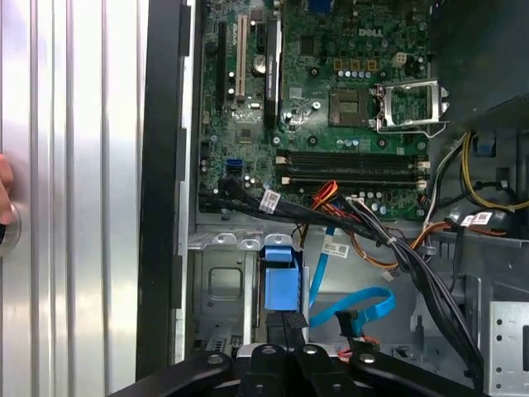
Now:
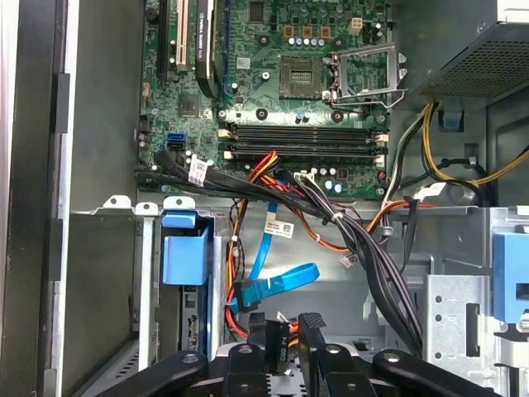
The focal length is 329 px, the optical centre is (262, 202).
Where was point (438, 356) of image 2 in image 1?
[498, 370]
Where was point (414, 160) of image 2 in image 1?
[450, 182]
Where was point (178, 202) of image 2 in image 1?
[278, 239]
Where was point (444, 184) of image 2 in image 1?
[490, 214]
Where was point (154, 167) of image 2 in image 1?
[216, 191]
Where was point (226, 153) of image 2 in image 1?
[283, 179]
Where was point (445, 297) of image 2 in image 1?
[504, 320]
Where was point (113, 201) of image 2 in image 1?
[220, 238]
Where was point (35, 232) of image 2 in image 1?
[163, 268]
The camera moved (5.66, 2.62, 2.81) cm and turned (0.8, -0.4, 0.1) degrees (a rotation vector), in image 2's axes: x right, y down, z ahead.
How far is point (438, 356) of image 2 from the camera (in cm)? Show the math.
Same point in image 1: (498, 370)
Lens distortion: small
With the camera's turn undone = (498, 370) rotated by (-0.8, 0.4, -0.1) degrees = (504, 376)
Disparity in x = 504 − 438 = 66 px
Pixels from centre = 504 − 262 = 242 px
Depth = (focal length × move right − pixels from centre × move ahead) ÷ disparity = (329 × 5.66 − 242 × 2.81) ÷ 66 = (1862.14 − 680.02) ÷ 66 = 1182.12 ÷ 66 = 17.9 cm
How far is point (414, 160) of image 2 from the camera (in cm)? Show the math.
Same point in image 1: (450, 182)
Lens distortion: small
With the camera's turn undone = (450, 182) rotated by (-0.8, 0.4, -0.1) degrees = (453, 186)
Disparity in x = 453 − 414 = 39 px
Pixels from centre = 453 − 262 = 191 px
Depth = (focal length × move right − pixels from centre × move ahead) ÷ disparity = (329 × 5.66 − 191 × 2.81) ÷ 39 = (1862.14 − 536.71) ÷ 39 = 1325.43 ÷ 39 = 34.0 cm
